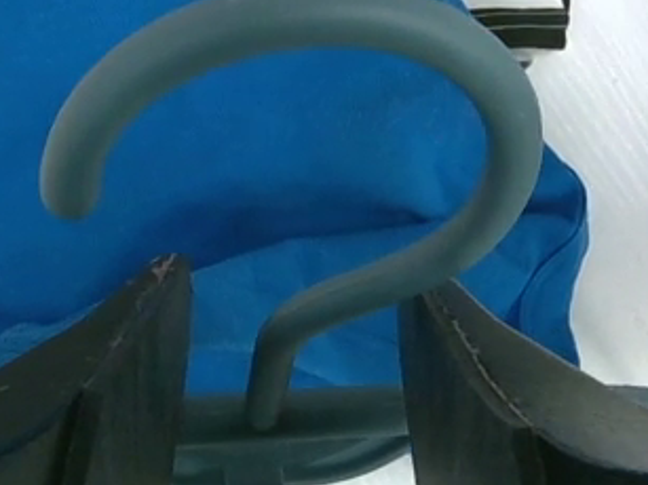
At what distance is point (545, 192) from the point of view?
0.336m

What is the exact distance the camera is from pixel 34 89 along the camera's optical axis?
266mm

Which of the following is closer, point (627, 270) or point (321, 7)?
point (321, 7)

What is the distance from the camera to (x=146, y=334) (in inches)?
4.25

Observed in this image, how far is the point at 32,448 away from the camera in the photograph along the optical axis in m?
0.067

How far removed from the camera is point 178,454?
0.147 metres

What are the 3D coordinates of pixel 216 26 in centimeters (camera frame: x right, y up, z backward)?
(-1.1, 2.2, -8.2)

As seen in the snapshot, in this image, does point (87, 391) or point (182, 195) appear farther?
point (182, 195)

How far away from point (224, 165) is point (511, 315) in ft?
0.393

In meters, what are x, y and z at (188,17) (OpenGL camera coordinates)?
(-0.014, 0.023, -0.083)

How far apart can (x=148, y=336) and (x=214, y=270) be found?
0.554 ft

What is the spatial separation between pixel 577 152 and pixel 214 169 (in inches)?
7.11

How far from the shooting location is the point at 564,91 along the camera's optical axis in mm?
374

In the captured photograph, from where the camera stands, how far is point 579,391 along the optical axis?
9.0 centimetres

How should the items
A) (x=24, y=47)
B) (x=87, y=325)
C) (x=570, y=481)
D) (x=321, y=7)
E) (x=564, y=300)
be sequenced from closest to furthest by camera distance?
(x=570, y=481), (x=321, y=7), (x=87, y=325), (x=24, y=47), (x=564, y=300)

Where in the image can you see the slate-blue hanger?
[309, 15]

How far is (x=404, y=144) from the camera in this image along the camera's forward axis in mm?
294

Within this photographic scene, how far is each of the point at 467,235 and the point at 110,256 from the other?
185mm
